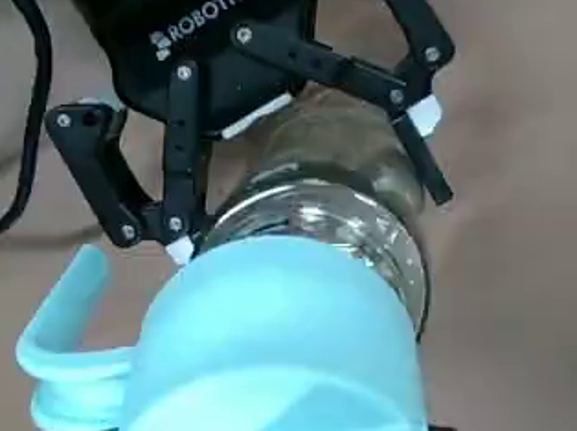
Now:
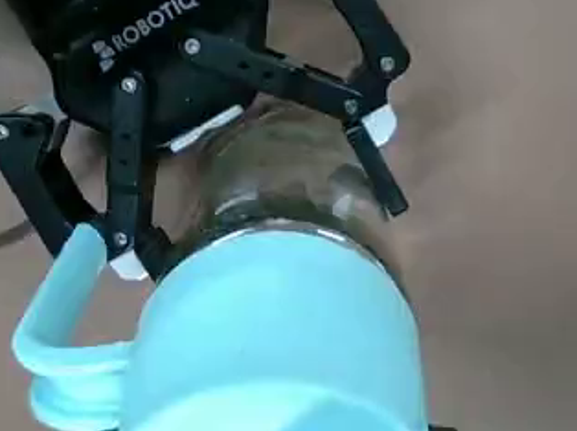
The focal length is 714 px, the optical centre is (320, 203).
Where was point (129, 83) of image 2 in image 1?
[184, 71]
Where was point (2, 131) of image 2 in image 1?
[65, 119]
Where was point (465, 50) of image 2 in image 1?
[511, 45]
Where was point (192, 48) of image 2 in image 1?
[244, 37]
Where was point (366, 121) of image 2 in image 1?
[411, 112]
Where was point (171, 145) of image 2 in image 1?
[223, 132]
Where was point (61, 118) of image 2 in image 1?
[120, 107]
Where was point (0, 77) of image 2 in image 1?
[62, 74]
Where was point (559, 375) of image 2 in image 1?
out of view
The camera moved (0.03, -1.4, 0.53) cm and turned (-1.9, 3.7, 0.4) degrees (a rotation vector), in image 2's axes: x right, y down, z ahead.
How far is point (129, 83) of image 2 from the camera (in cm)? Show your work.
In image 1: (184, 71)
Lens distortion: small
With the camera's turn undone = (184, 71) rotated by (1.9, -3.7, -0.4) degrees = (133, 45)
Parallax in y = 45 - 83 = -38 px
Pixels from centre = 45 - 203 = -158 px
Depth = (focal length * move down - pixels from centre * move ahead) / parallax = (714 * (-1.4) - (-158) * 0.53) / (-38) = (-999.6 - (-83.74)) / (-38) = -915.86 / (-38) = 24.1 cm
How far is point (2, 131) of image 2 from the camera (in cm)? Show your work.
In image 1: (65, 119)
Lens distortion: small
With the camera's turn undone = (65, 119) rotated by (1.9, -3.7, -0.4) degrees = (10, 94)
Parallax in y = 94 - 131 = -37 px
Pixels from centre = 94 - 203 = -109 px
Depth = (focal length * move down - pixels from centre * move ahead) / parallax = (714 * (-1.4) - (-109) * 0.53) / (-37) = (-999.6 - (-57.77)) / (-37) = -941.83 / (-37) = 25.5 cm
